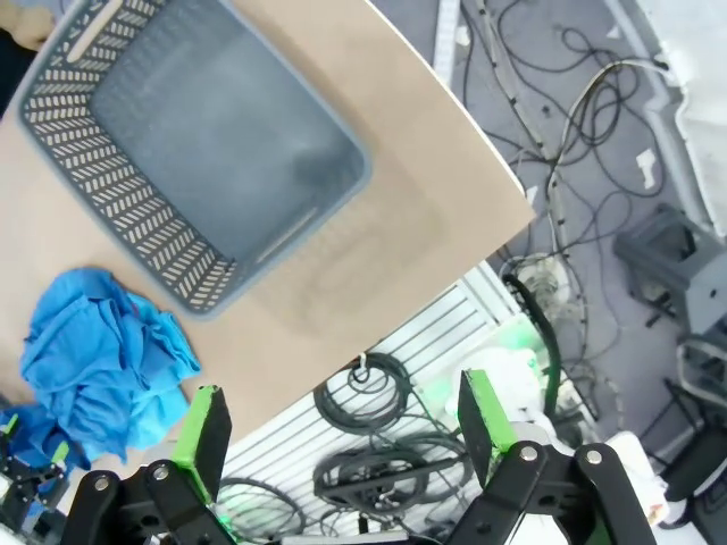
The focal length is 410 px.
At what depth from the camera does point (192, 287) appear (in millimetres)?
382

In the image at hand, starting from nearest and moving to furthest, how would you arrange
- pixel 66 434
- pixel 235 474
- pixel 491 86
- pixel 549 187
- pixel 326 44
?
pixel 326 44 → pixel 66 434 → pixel 235 474 → pixel 491 86 → pixel 549 187

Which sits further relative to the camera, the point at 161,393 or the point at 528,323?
the point at 528,323

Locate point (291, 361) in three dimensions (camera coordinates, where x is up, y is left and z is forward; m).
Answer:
(-0.102, 0.095, 0.527)

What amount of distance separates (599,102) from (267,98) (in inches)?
50.51

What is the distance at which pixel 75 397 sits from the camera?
49.0cm

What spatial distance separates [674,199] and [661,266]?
0.407 meters

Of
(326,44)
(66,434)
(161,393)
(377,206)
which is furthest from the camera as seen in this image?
(66,434)

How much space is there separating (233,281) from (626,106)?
1474 mm

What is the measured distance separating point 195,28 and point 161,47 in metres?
0.044

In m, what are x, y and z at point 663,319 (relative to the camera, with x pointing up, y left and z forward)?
(-0.165, -1.371, 1.535)

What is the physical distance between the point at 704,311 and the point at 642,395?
81.5cm

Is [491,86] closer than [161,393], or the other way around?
[161,393]

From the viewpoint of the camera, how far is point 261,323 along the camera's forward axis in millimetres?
503

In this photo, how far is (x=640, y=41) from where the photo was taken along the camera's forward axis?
3.476 ft

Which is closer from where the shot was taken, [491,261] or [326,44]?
[326,44]

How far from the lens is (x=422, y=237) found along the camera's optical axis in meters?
0.461

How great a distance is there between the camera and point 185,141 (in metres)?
0.410

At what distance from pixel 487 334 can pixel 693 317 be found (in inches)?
38.97

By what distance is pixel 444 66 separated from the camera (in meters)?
1.117

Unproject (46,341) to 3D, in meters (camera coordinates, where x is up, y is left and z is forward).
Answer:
(-0.081, 0.448, 0.456)

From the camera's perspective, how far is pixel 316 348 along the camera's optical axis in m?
0.519

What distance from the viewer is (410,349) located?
2.265ft
